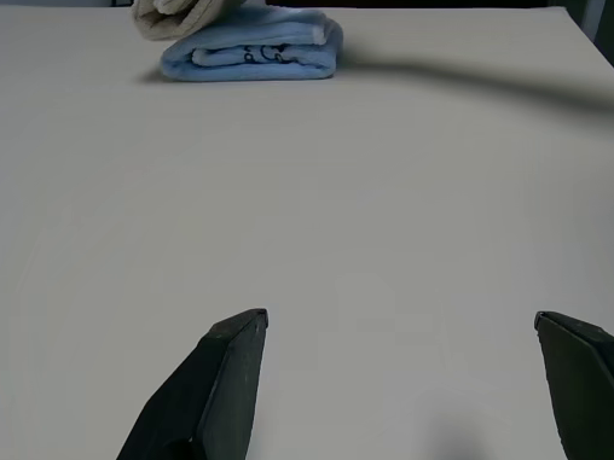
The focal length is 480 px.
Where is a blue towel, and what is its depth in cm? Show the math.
Location: (258, 44)
Edge pixels: (177, 43), (341, 43)
Apparent size = 341 − 177 = 164 px
Physical size ≈ 16.5 cm
Depth = focal length × physical size ÷ apparent size = 480 × 16.5 ÷ 164 = 48.3 cm
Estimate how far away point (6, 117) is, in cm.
42.1
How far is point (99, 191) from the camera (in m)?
0.320
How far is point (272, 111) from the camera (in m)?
0.419
